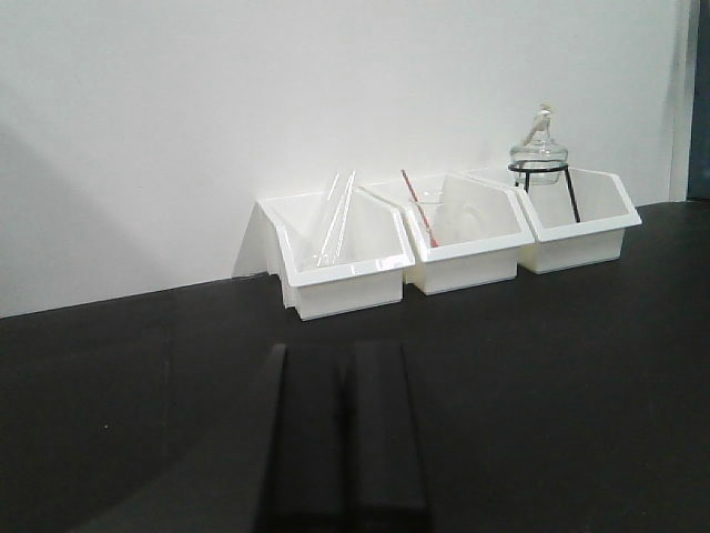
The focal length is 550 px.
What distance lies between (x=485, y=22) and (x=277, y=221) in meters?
0.464

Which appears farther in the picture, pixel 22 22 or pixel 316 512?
pixel 22 22

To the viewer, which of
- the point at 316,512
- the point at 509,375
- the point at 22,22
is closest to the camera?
the point at 316,512

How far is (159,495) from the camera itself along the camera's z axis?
0.069 meters

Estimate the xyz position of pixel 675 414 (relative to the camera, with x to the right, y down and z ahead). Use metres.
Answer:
(0.253, 0.131, 0.420)

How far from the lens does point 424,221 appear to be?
0.810 meters

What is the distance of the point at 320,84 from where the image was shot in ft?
2.597

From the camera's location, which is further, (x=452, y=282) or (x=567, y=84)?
(x=567, y=84)

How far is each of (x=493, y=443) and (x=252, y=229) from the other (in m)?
0.505

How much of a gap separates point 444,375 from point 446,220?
394mm

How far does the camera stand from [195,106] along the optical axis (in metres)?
0.751

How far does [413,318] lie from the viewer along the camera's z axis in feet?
2.061

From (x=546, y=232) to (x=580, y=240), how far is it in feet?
0.206

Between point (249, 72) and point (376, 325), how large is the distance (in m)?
0.396

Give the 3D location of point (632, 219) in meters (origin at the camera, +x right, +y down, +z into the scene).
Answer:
(0.379, -0.030, 0.720)

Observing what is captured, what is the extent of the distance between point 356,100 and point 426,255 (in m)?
0.290

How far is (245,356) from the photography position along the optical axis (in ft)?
1.886

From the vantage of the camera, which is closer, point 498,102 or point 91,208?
point 91,208

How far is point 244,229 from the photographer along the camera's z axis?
2.666 feet

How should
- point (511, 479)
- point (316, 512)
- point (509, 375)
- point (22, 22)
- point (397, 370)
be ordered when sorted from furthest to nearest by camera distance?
1. point (22, 22)
2. point (509, 375)
3. point (511, 479)
4. point (397, 370)
5. point (316, 512)

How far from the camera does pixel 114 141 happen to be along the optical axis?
73.3cm

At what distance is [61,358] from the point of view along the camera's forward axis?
24.04 inches

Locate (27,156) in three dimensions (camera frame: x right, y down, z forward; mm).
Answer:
(-405, -111, 708)
